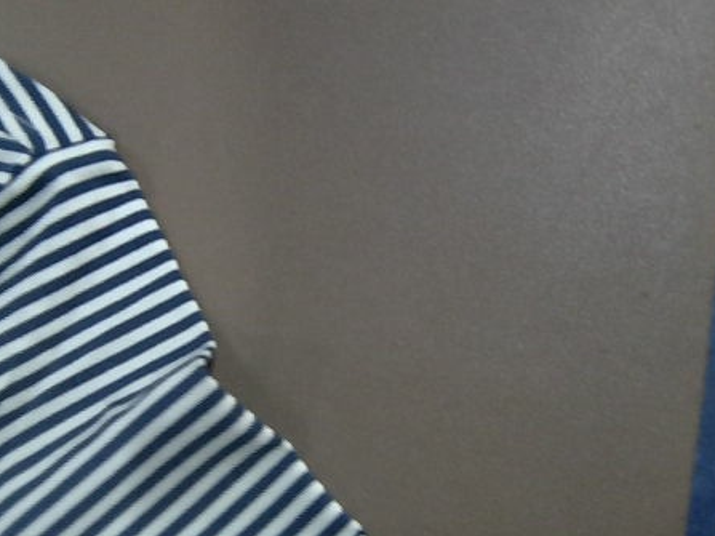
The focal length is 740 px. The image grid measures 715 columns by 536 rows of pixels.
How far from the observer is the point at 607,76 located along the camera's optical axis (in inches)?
7.39

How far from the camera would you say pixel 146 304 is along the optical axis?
0.614 feet

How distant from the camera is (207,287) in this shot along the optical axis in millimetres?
188

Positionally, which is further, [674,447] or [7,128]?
[7,128]

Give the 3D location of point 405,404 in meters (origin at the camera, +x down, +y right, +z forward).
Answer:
(0.032, 0.011, 0.175)

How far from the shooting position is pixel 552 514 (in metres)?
0.164

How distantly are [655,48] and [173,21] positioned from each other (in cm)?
12.8

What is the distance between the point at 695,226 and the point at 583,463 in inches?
2.47

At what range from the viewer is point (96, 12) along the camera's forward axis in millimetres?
212

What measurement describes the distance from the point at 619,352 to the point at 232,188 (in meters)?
0.105

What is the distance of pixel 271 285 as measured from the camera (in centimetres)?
18.6

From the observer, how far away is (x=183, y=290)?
0.616ft

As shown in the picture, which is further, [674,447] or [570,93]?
[570,93]

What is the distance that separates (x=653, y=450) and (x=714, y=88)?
9.0 centimetres

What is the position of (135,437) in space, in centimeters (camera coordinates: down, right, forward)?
(4.1, -5.3, 17.7)

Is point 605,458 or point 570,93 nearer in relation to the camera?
point 605,458

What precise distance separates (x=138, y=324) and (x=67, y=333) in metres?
0.018

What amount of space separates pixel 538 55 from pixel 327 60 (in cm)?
5.5

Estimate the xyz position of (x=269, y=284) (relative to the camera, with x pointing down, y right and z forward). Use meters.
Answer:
(0.004, -0.022, 0.186)

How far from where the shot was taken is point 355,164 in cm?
19.1

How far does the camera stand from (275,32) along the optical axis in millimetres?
203
